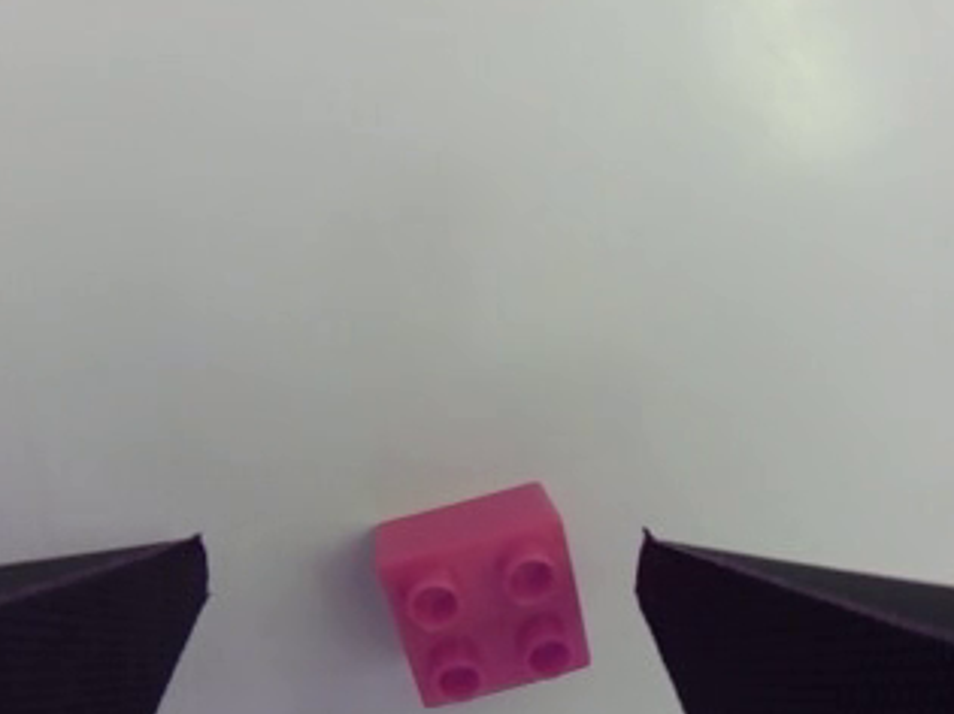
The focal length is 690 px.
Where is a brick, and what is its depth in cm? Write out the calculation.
Location: (486, 597)
Opposite edges: (393, 620), (575, 571)
Apparent span = √((575 − 393)² + (620 − 571)²) = 188 px
Real span ≈ 3.1 cm
Depth = focal length × real span / apparent span = 690 × 3.1 / 188 = 11.4 cm
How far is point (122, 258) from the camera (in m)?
0.12
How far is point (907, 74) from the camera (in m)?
0.12
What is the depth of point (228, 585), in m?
0.13
